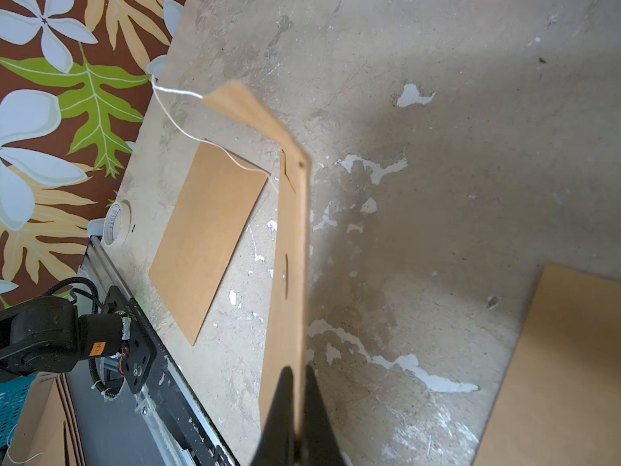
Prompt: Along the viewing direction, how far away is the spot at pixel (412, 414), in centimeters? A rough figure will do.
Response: 20 cm

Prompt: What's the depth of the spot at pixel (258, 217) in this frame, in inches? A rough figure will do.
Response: 13 in

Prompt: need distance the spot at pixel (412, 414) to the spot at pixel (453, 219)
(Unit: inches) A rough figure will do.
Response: 5 in

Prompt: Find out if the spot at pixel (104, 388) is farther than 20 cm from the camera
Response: yes

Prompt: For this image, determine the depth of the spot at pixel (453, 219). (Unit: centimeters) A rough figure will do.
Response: 21 cm

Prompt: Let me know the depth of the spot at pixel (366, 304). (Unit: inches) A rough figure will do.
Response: 9 in

